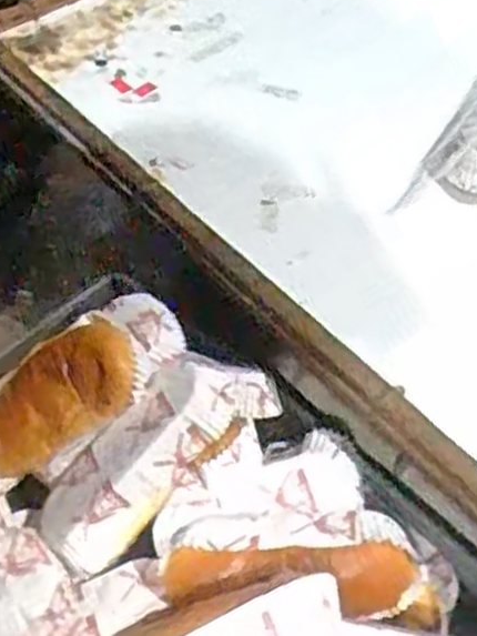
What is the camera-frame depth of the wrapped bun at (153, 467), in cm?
51.7
